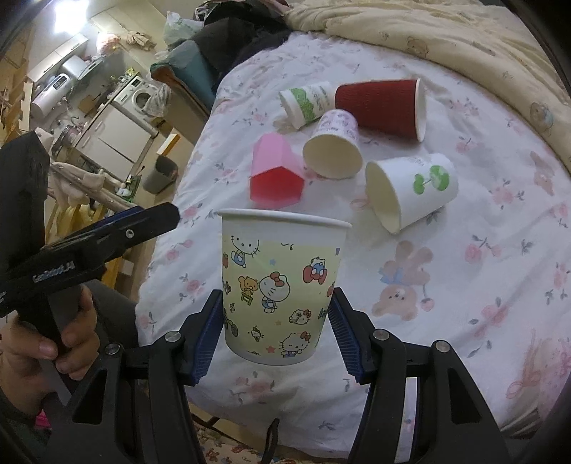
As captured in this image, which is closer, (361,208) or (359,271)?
(359,271)

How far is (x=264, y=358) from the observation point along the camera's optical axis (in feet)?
0.323

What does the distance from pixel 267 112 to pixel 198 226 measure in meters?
0.259

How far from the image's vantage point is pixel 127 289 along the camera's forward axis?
1.258 metres

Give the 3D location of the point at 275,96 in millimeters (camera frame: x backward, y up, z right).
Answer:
(-391, 293, -2)

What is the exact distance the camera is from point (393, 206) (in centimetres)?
16.6

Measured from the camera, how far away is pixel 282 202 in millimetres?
272

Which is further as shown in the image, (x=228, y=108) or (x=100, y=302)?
(x=228, y=108)

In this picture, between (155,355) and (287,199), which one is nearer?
(155,355)

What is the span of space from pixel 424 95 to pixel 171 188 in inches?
62.19

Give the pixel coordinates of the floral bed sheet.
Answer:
(482, 286)

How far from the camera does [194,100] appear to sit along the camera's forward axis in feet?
1.636

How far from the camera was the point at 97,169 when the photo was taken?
1641 millimetres

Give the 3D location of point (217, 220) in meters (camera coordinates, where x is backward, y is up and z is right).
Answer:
(-0.313, 0.025, -0.086)

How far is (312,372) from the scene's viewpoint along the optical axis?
173mm

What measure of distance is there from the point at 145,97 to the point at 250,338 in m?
3.139

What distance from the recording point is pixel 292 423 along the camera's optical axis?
0.157 meters

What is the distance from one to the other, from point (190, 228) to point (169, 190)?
1.319 metres

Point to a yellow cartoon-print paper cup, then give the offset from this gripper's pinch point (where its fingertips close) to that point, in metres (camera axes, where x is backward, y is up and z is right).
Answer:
(282, 286), offset (0.038, 0.016, 0.001)
